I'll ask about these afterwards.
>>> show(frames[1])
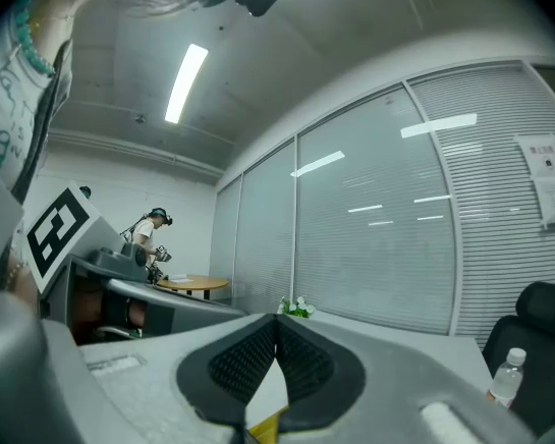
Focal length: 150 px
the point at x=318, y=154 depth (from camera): 1.33 metres
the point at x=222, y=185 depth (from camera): 3.02 metres
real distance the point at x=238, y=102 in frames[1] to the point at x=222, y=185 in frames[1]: 1.61 metres
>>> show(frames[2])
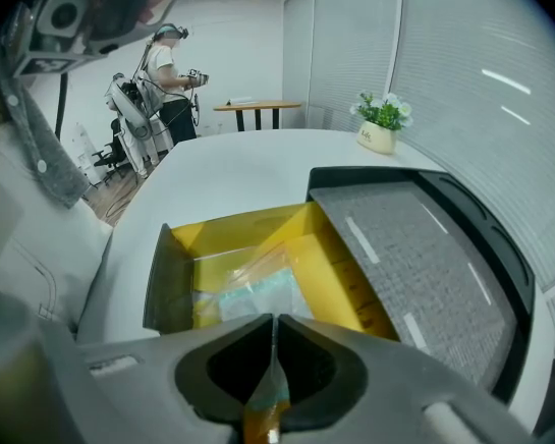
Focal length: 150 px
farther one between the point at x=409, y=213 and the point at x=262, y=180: The point at x=262, y=180
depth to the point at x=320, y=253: 0.15 metres
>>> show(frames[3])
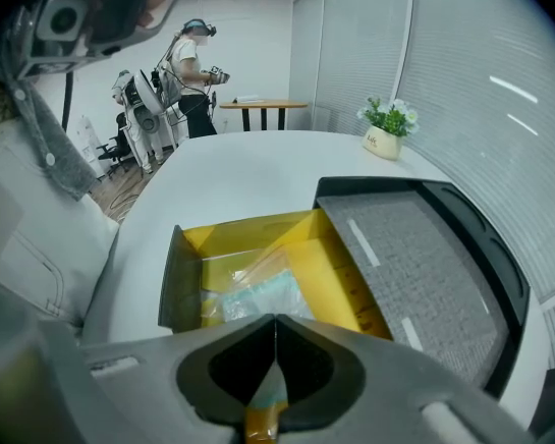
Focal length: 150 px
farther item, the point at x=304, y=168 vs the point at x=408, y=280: The point at x=304, y=168
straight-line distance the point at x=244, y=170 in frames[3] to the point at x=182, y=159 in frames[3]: 0.20 metres
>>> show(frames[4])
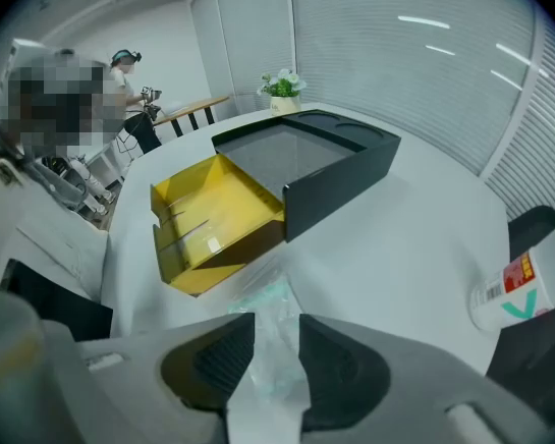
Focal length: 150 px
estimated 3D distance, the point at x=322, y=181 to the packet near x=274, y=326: 0.15 metres
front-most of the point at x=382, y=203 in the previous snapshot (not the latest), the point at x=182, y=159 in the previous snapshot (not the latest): The point at x=382, y=203 in the previous snapshot (not the latest)
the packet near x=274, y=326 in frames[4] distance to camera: 0.12 metres
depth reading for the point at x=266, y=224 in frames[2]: 0.14 metres
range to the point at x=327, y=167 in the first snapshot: 1.22 metres
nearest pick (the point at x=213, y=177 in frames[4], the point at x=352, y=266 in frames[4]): The point at x=352, y=266 in frames[4]
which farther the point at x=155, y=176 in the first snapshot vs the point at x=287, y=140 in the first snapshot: The point at x=155, y=176 in the first snapshot
